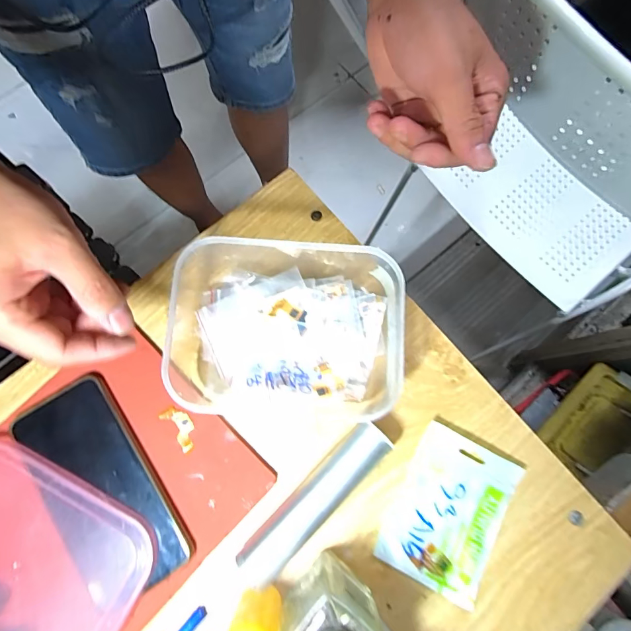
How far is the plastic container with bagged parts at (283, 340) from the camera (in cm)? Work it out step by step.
Edges: (165, 334), (404, 334)
Real span ≈ 19.4 cm
Apparent span = 404 - 165 = 239 px
Focal length ≈ 400 px
Depth = focal length × real span / apparent span = 400 × 19.4 / 239 = 32.5 cm
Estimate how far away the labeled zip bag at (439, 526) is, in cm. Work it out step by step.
Edges: (489, 444), (421, 584)
Real span ≈ 12.6 cm
Apparent span = √((489 - 421)² + (584 - 444)²) = 156 px
Depth = focal length × real span / apparent span = 400 × 12.6 / 156 = 32.3 cm
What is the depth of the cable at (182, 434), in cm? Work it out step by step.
Edges: (165, 410), (192, 448)
Real span ≈ 3.8 cm
Apparent span = √((192 - 165)² + (448 - 410)²) = 47 px
Depth = focal length × real span / apparent span = 400 × 3.8 / 47 = 32.3 cm
